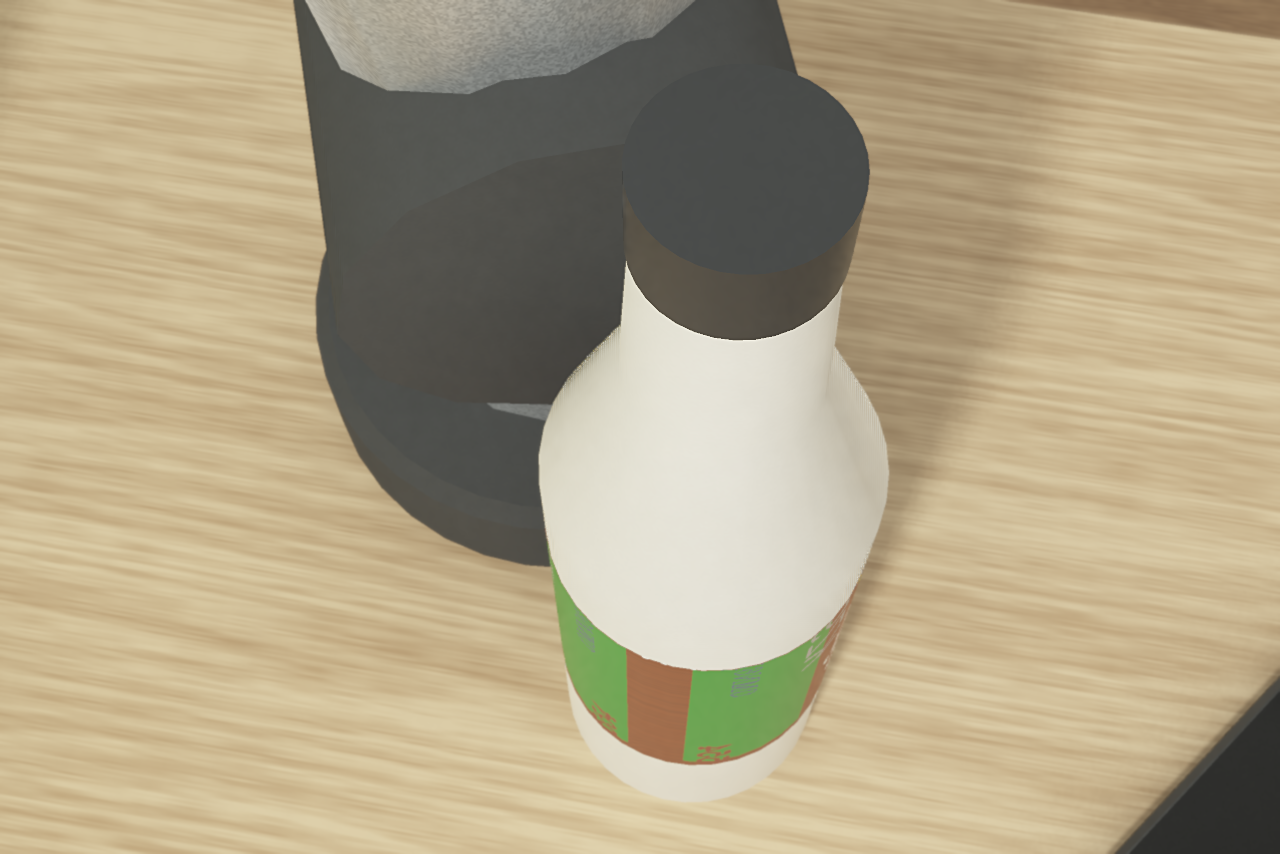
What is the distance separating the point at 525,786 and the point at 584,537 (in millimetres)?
147

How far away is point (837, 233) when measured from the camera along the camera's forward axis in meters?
0.199

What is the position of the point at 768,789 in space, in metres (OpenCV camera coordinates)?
(0.031, 0.087, 0.403)

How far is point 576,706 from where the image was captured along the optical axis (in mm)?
387

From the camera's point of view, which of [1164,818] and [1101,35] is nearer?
[1164,818]

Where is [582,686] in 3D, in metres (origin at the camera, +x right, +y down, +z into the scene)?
(-0.012, 0.055, 0.355)

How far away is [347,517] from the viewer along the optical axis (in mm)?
431

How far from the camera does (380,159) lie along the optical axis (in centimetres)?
28.7

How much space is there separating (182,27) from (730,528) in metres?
0.310

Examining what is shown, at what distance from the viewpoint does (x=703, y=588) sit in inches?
10.54

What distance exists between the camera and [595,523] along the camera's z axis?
0.885 ft

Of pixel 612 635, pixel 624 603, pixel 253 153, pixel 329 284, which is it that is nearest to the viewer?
pixel 624 603

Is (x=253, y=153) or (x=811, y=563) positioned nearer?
(x=811, y=563)

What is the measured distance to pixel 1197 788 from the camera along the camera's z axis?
395mm

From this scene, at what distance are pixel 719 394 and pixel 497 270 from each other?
8.5 centimetres

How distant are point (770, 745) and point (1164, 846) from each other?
0.325ft

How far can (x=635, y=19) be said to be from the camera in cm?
27.6
